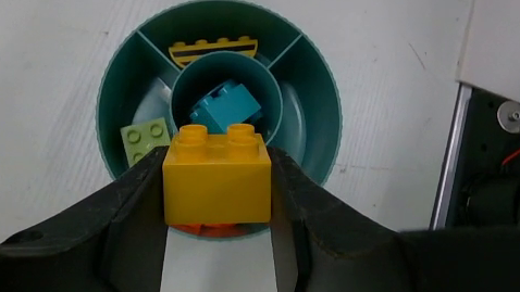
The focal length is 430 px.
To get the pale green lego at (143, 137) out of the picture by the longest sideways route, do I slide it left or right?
right
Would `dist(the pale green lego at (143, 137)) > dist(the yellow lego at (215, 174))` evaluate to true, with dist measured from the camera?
yes
